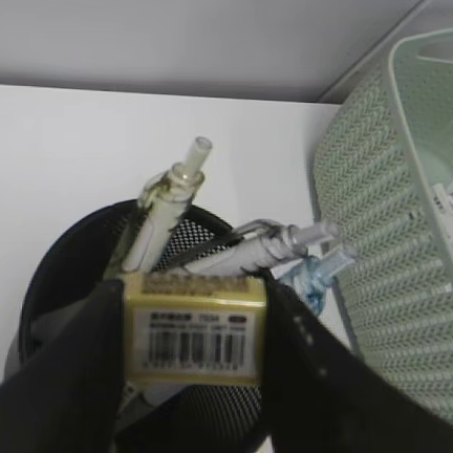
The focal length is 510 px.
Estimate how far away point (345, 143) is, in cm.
28.2
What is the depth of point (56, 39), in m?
0.26
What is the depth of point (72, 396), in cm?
7.5
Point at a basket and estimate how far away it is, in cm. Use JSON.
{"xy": [427, 122], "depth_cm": 33.2}
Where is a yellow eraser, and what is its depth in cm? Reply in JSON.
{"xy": [194, 327], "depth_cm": 11.1}
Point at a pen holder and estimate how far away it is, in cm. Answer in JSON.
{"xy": [217, 418], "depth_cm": 16.7}
